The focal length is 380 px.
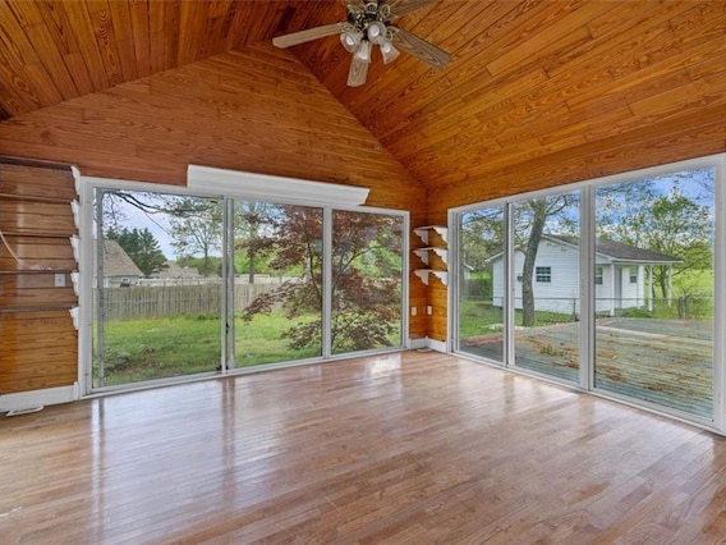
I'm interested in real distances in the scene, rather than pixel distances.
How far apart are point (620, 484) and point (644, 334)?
1.74m

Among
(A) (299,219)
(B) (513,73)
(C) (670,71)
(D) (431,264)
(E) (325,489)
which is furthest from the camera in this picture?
(D) (431,264)

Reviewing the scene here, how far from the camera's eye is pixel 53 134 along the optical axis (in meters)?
3.51

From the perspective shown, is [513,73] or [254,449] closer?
[254,449]

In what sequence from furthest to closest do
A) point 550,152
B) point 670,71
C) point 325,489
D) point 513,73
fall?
point 550,152, point 513,73, point 670,71, point 325,489

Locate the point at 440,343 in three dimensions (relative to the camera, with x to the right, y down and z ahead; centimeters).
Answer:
(117, 106, 556)

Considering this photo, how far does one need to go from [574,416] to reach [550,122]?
8.83 feet

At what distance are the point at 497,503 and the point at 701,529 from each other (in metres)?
0.95

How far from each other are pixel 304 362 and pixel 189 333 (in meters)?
1.40

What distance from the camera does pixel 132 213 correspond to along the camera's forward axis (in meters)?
3.89

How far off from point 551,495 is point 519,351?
8.45 ft

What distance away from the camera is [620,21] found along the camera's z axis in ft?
8.14

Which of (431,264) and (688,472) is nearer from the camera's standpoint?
(688,472)

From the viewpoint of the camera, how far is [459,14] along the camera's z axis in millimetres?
3022

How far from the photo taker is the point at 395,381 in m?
4.10

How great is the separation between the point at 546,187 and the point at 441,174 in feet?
5.10

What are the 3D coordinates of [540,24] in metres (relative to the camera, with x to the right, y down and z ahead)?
(1.33, -1.85, 2.75)

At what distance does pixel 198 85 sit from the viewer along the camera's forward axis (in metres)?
4.09

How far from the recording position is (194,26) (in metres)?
3.38

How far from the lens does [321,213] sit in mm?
4873

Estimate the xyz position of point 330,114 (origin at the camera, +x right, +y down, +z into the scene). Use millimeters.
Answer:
(-410, -2040, 4872)

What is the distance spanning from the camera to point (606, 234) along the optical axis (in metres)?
3.60
